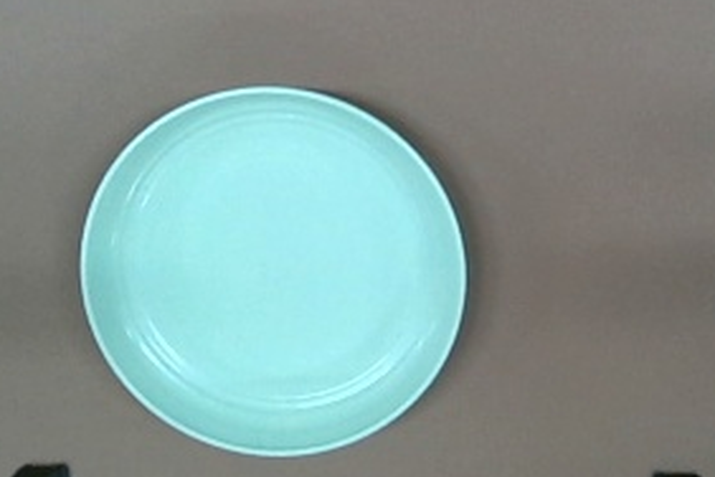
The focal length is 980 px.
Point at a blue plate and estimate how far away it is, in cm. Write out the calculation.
Pixel: (272, 265)
Endpoints: (82, 272), (465, 272)
Size in pixels = 465 - 82 = 383 px
Actual size: about 19.8 cm
Depth = focal length * actual size / size in pixels = 980 * 19.8 / 383 = 50.7 cm
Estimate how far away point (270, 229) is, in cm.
52.1
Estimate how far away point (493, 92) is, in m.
0.51
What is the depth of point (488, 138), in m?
0.52
